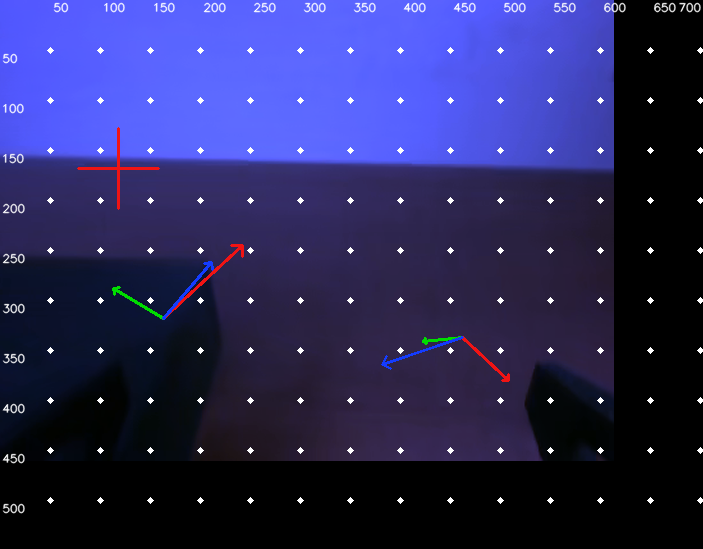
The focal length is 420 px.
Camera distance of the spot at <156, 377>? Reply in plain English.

0.205m from the camera.

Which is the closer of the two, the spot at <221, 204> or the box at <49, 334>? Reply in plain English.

The box at <49, 334>, it seems.

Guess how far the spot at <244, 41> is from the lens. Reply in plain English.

Somewhere near 0.562m.

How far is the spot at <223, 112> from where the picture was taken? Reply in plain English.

About 0.615m from the camera.

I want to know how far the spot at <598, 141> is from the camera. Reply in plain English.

Approximately 0.578m.

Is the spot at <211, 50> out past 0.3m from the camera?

Yes

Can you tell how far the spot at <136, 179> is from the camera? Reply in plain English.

Around 0.598m.

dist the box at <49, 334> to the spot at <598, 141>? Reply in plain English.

Somewhere around 0.687m.

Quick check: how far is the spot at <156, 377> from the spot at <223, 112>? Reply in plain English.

0.480m

